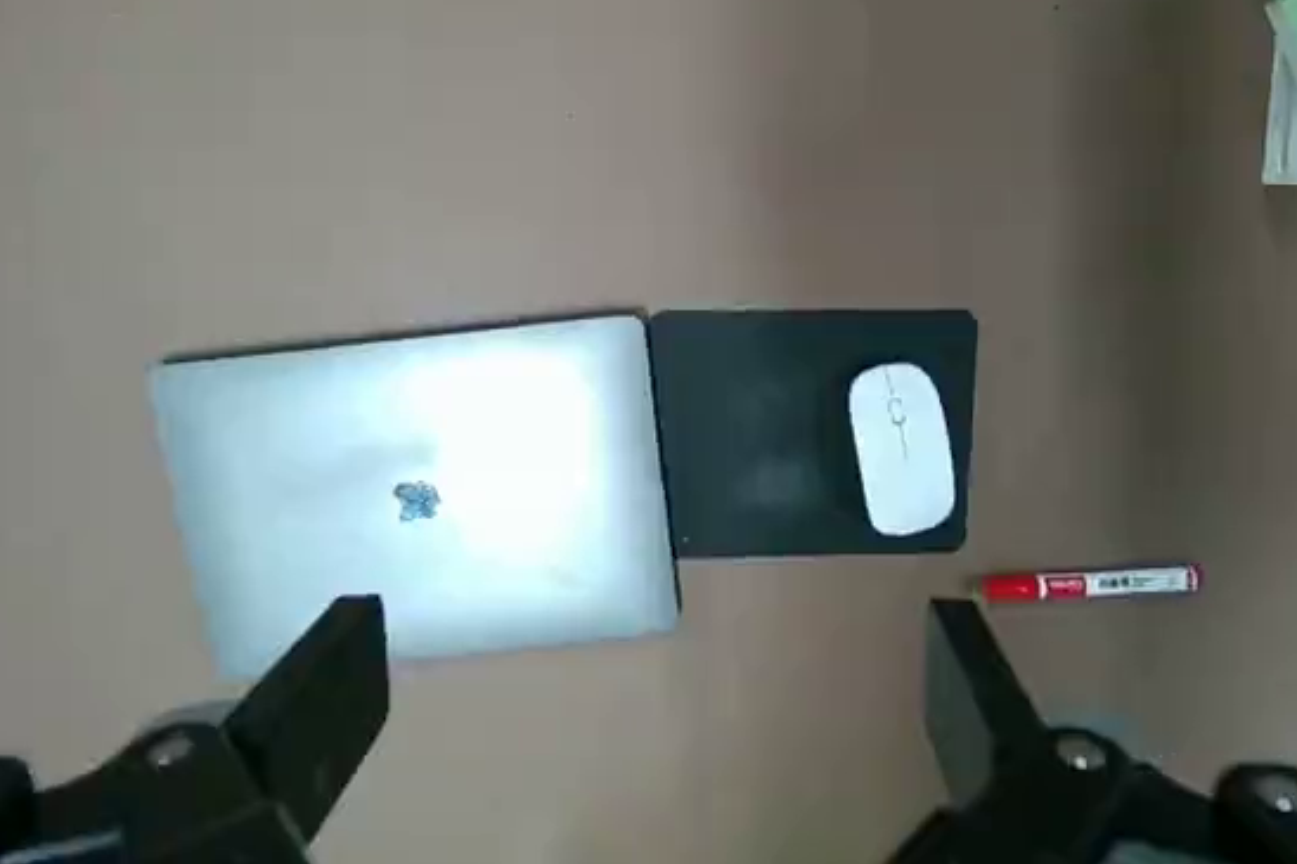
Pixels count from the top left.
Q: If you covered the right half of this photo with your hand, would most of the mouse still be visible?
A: No
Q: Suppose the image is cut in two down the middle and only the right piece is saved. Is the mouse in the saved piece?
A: Yes
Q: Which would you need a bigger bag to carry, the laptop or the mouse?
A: The laptop
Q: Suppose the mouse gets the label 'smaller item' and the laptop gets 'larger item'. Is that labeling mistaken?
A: No
